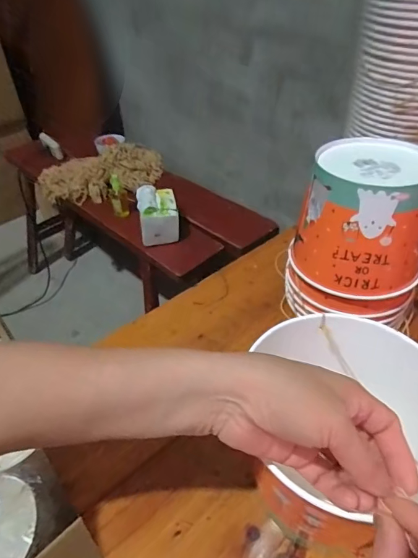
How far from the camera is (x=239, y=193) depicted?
139.0 cm

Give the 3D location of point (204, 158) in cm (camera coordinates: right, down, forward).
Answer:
(-1.7, -44.3, 142.2)

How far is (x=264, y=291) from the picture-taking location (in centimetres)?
57.2

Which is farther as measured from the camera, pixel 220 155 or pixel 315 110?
pixel 220 155

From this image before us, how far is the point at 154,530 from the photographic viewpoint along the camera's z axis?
0.343 m

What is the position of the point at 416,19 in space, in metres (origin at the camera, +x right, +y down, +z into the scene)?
(0.240, -0.300, 0.449)

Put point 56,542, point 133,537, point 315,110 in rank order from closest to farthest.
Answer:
point 133,537 → point 56,542 → point 315,110

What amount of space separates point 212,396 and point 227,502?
0.199 m

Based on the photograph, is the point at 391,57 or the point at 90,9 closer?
the point at 391,57

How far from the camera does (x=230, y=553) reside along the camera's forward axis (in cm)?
32.9

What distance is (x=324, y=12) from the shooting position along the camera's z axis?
0.793m

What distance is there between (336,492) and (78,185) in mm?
1076

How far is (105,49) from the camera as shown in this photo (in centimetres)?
141.4

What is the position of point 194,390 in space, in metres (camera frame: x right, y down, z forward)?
(-0.008, 0.064, 0.222)

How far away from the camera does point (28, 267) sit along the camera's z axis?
1.529m

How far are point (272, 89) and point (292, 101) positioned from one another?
0.078 meters

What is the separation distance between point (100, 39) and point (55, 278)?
906 mm

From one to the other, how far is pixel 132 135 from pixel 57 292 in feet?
2.303

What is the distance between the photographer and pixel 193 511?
35.5cm

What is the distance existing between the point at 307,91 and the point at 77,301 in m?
1.200

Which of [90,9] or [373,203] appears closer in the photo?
[373,203]

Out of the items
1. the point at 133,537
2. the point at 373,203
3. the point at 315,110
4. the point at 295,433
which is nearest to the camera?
the point at 295,433

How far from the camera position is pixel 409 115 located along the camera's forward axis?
0.503 meters
